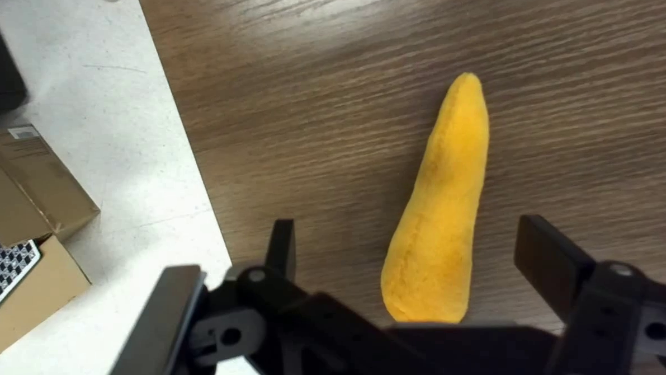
Query: From where this photo was taken, how far away is the soft orange-yellow carrot plushie at (443, 195)? Give it in cm.
Result: approximately 17.0 cm
Query: Depth reading at point (591, 227)? Give it in cm.
Result: approximately 19.8 cm
Query: How far away does point (218, 235) sit from the point where this was shot? Give it in cm.
Result: approximately 102.1 cm
Query: Does point (310, 13) appear deeper in the image than point (529, 239)? True or false?
Result: true
Query: Judging by depth only, is point (483, 60) nearer to the viewer than point (464, 336)? True or false?
Result: false
Query: i need the depth for point (279, 91)
Give it in cm.
Result: approximately 20.5 cm
Query: What's the spatial distance between the soft orange-yellow carrot plushie at (443, 195) and point (464, 336)? Give it in cm.
Result: approximately 8.5 cm
